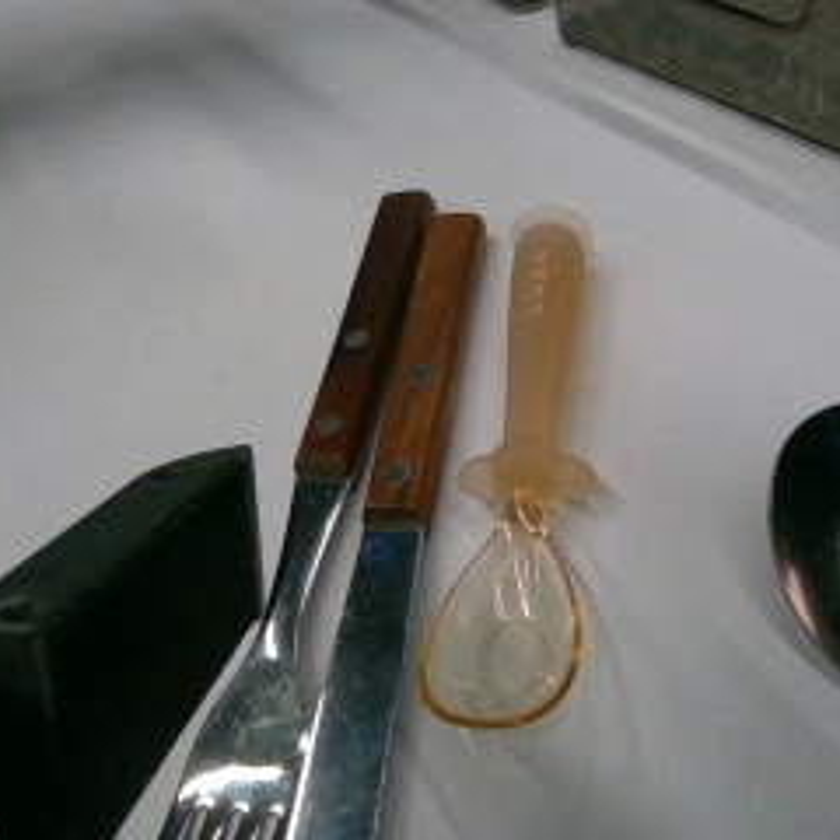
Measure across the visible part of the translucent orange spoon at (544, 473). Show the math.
Actual span: about 2.4 cm
Edges: (473, 459), (594, 483)
Apparent span = sqrt((594 - 473)^2 + (483 - 459)^2) = 123 px
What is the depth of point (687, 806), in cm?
11.4
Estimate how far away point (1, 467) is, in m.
0.188
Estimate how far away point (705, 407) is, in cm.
16.3
